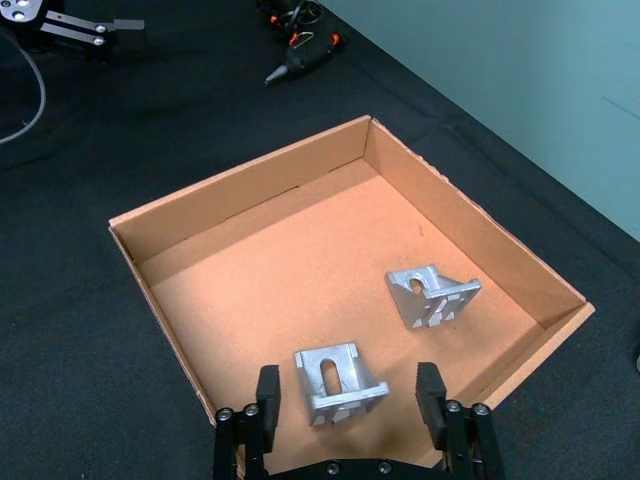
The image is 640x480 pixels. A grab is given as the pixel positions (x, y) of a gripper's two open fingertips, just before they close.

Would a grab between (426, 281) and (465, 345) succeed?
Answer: Yes

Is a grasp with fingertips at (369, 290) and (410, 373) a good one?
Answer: No

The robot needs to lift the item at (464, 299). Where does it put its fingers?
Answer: [[376, 270], [450, 350]]

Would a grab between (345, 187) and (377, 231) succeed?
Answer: No

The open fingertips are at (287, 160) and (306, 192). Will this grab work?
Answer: Yes

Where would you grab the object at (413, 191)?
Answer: [[146, 409], [229, 346]]

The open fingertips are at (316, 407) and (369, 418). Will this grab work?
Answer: No

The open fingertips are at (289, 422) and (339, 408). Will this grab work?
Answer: No

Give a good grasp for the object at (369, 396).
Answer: [[337, 386], [349, 442]]

